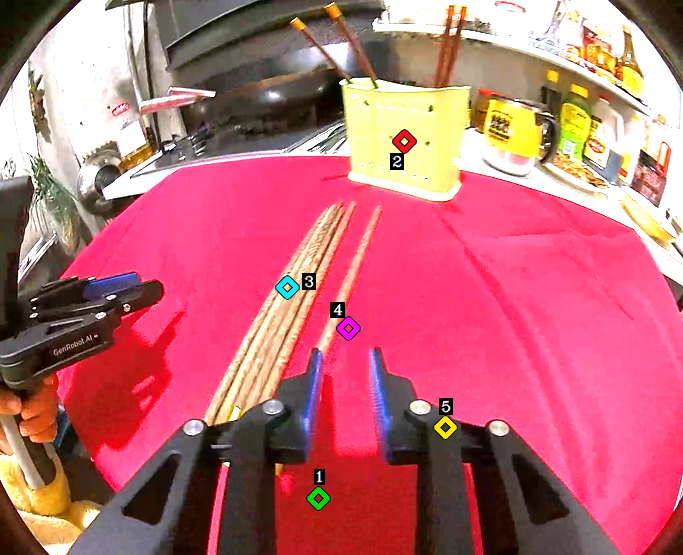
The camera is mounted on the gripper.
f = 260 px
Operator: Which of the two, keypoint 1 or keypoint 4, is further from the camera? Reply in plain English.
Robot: Of keypoint 1 and keypoint 4, the one with the larger depth is keypoint 4.
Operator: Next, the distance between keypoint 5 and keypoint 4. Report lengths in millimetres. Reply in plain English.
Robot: From keypoint 5 to keypoint 4 it is 111 millimeters.
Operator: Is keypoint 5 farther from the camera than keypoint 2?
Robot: no
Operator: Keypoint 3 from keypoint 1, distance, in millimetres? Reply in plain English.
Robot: The 3D distance between keypoint 3 and keypoint 1 comes to 148 millimeters.
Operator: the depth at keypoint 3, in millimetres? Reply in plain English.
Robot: In this image, the depth of keypoint 3 is roughly 198 millimeters.
